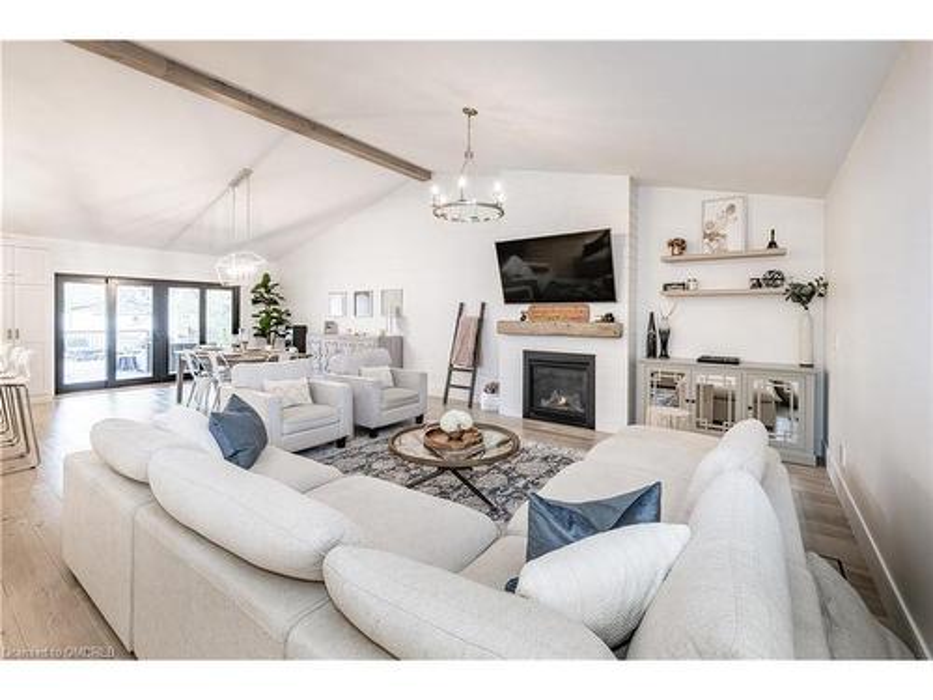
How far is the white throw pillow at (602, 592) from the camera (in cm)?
97.3
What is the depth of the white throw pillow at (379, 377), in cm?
494.9
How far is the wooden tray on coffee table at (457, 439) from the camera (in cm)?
286.5
